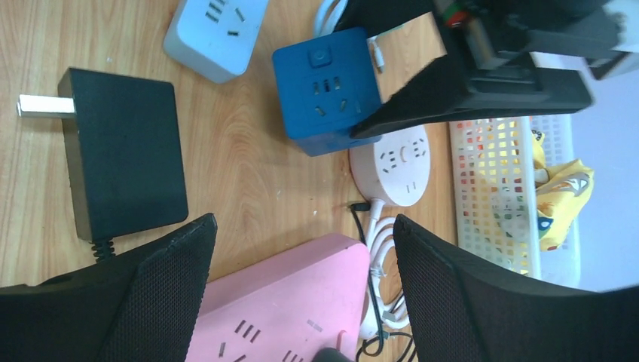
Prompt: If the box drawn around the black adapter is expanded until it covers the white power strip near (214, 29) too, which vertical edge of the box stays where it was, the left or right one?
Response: left

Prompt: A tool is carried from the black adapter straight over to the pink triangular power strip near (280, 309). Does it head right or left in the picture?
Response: right

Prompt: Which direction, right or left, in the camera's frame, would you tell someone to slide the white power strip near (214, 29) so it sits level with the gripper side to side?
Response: right

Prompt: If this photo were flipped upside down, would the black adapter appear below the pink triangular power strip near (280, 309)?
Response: yes

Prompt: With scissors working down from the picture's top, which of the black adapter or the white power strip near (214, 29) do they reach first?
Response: the white power strip

